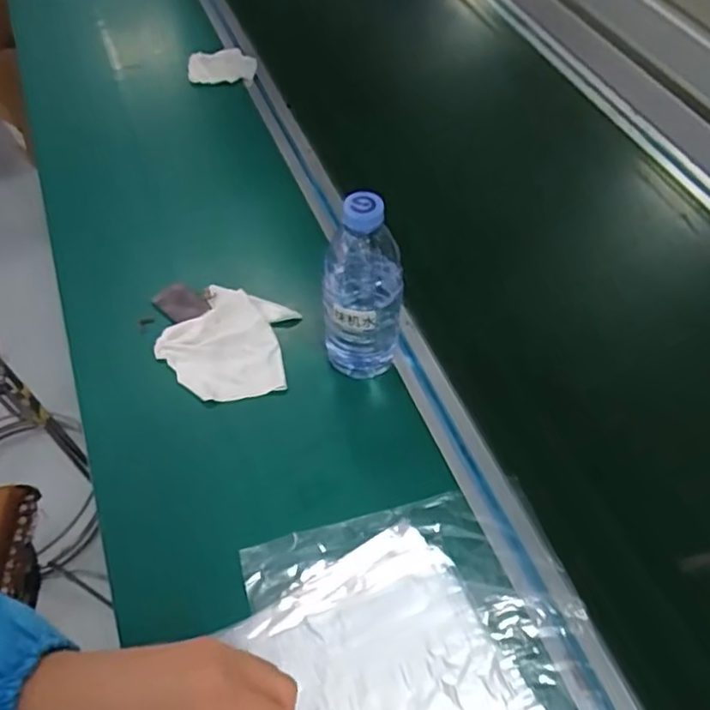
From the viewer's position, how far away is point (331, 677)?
46.5 cm

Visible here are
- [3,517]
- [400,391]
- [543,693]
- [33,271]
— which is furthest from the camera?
[33,271]

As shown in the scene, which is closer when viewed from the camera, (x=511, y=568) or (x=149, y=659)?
(x=149, y=659)

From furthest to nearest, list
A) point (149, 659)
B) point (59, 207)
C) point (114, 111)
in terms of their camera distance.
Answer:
point (59, 207) > point (114, 111) > point (149, 659)

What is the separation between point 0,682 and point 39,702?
0.080 feet

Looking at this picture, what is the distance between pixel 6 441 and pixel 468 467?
45.00 inches

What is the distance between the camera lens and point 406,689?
1.517ft

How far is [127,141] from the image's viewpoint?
1122mm

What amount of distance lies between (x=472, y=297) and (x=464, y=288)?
8.7 centimetres

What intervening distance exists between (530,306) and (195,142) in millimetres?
1519

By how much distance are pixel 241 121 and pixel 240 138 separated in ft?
0.121

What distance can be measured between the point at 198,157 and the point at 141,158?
0.122 meters

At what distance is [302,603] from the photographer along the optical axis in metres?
0.495

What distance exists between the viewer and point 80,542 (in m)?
1.252

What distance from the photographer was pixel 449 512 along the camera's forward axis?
544 mm

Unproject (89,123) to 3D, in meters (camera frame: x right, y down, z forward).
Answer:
(-0.482, -0.420, 1.158)

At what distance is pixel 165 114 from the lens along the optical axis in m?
1.038

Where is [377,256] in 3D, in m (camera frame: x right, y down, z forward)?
(0.019, -0.084, 0.544)

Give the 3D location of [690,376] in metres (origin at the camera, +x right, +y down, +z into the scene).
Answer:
(0.991, 0.065, 1.881)

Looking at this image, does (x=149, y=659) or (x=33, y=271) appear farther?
(x=33, y=271)

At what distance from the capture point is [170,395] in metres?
0.623

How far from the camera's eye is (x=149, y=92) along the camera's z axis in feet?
3.326

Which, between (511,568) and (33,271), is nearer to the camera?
(511,568)
